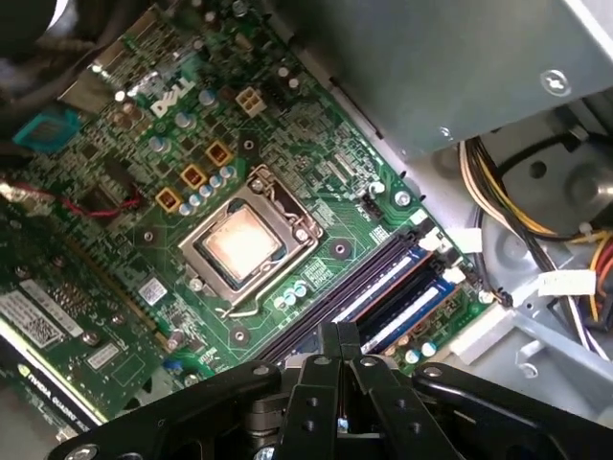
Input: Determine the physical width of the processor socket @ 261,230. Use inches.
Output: Approx. 1.8in.
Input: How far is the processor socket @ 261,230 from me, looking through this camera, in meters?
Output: Approx. 0.203m.
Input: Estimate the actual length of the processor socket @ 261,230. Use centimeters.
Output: Approx. 6.7cm.
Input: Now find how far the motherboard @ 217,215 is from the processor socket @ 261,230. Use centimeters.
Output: Approx. 2.5cm.
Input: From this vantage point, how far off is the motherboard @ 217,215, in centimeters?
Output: Approx. 20.3cm.
